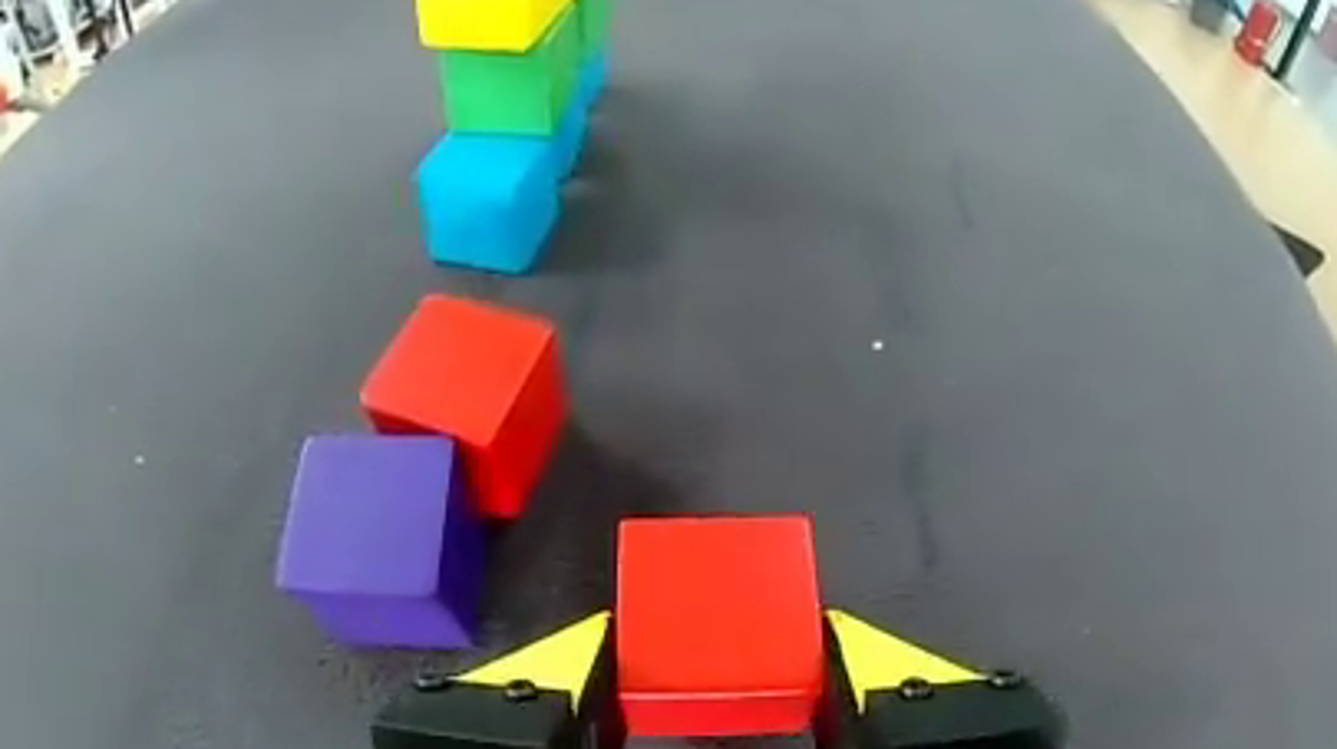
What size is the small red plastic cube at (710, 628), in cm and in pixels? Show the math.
Real size ≈ 3.0 cm
Opposite edges: (615, 628), (820, 628)
Size in pixels = 820 - 615 = 205 px
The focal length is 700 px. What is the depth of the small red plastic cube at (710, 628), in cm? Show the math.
Distance = focal length · real size / size in pixels = 700 · 3.0 / 205 = 10.2 cm
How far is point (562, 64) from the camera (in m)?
0.18
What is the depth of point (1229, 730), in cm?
12.0
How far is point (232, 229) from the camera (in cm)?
18.6
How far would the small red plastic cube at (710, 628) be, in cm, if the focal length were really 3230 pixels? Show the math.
Distance = focal length · real size / size in pixels = 3230 · 3.0 / 205 = 47.3 cm
